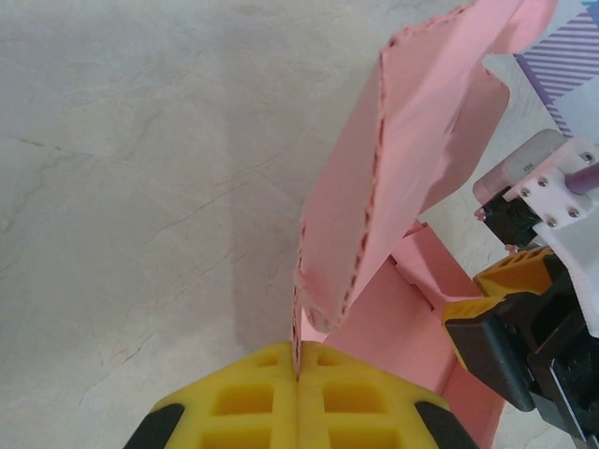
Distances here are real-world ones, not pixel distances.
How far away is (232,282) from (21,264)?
9.9cm

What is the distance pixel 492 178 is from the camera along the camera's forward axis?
156mm

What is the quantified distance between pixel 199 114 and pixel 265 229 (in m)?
0.084

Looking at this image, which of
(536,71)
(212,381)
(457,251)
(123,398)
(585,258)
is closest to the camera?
(212,381)

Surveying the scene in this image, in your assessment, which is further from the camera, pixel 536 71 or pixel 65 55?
pixel 536 71

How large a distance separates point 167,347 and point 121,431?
39mm

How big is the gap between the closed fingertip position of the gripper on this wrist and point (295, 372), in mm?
20

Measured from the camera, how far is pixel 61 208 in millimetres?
177

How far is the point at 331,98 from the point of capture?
0.979 feet

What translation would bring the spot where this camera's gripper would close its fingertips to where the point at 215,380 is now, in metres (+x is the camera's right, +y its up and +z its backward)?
(-0.016, 0.005, 0.022)

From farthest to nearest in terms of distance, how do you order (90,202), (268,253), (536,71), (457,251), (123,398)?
(536,71)
(457,251)
(268,253)
(90,202)
(123,398)

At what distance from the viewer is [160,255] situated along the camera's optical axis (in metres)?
0.192

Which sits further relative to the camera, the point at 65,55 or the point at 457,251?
the point at 457,251

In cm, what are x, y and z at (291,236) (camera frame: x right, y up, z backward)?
(-0.2, -0.7, -23.5)

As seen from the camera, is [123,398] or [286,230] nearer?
[123,398]

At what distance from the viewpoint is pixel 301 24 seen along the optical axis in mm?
313

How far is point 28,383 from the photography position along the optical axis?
0.149 m

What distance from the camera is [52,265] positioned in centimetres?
16.7

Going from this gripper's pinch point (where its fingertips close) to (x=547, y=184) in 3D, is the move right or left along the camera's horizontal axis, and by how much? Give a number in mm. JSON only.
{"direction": "right", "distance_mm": 85}

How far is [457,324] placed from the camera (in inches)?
7.67

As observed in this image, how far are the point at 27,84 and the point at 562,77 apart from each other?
665 millimetres

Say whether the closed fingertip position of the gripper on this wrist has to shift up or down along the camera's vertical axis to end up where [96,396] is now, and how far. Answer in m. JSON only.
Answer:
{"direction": "down", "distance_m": 0.039}

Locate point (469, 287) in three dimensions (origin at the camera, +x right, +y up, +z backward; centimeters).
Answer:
(11.5, -4.1, -24.1)

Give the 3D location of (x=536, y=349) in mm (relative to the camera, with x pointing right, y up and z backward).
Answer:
(105, -53, -157)

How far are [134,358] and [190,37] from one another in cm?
20.7

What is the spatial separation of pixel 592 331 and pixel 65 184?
24.2cm

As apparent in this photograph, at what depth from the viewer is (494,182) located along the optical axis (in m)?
0.155
